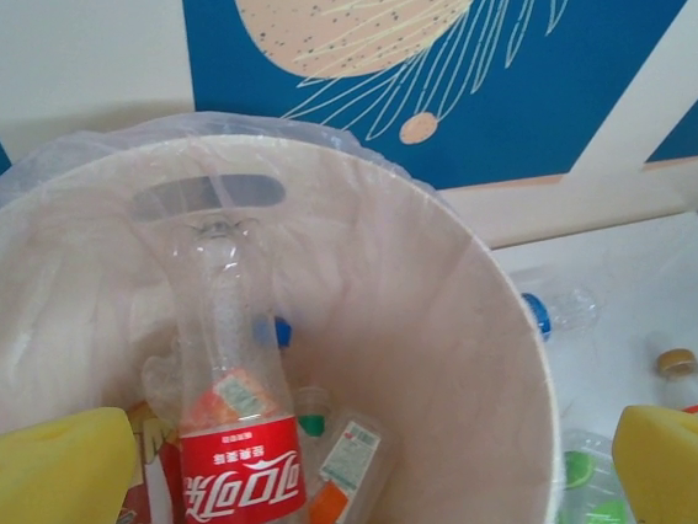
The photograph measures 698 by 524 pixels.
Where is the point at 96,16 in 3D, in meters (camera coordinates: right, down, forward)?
(-0.145, -0.142, 0.278)

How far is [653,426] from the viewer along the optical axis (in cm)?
8.2

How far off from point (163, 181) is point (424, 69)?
22.7 centimetres

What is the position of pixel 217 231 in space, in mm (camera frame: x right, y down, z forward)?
(-76, -18, 282)

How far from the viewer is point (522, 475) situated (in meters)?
0.214

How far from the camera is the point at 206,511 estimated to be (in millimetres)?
238

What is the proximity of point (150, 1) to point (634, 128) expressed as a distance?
51.1 cm

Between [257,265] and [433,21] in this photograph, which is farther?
[433,21]

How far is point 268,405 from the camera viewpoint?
27.2 centimetres

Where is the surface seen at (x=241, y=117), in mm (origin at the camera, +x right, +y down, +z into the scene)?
(-60, -81, 270)

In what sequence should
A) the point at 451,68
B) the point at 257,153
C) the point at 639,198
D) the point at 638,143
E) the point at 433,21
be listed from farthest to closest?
1. the point at 639,198
2. the point at 638,143
3. the point at 451,68
4. the point at 433,21
5. the point at 257,153

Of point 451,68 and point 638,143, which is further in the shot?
point 638,143

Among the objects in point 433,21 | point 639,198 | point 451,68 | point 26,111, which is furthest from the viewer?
point 639,198

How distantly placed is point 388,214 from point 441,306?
0.065 meters

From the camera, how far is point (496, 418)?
0.826 feet

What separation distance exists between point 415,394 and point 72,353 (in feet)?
0.721

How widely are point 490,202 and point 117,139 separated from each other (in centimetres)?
42.7

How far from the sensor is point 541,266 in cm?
64.3

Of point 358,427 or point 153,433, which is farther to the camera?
point 358,427

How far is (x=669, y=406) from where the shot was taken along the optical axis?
545mm

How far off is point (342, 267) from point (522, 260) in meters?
0.389

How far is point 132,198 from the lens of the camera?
0.256 meters

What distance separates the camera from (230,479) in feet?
0.787
